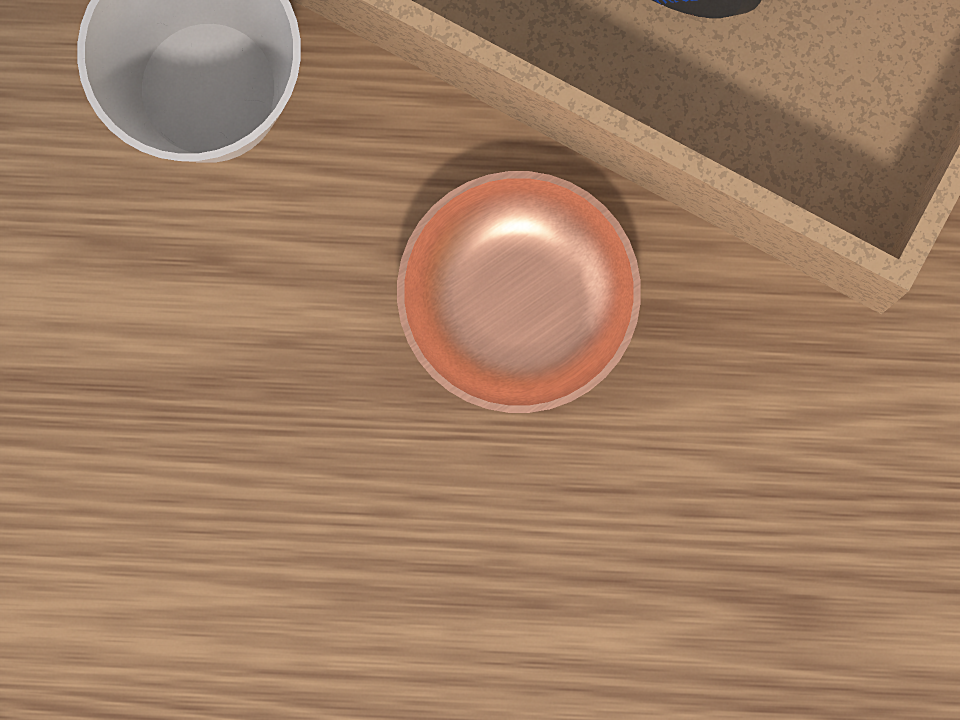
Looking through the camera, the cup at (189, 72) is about 1146 mm away.
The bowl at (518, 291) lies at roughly 1136 mm from the camera.
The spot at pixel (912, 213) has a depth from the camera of 1129 mm.
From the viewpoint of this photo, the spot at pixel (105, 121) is 1070 mm away.
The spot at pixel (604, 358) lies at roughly 1117 mm from the camera.
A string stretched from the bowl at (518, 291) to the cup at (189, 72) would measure 169 mm.
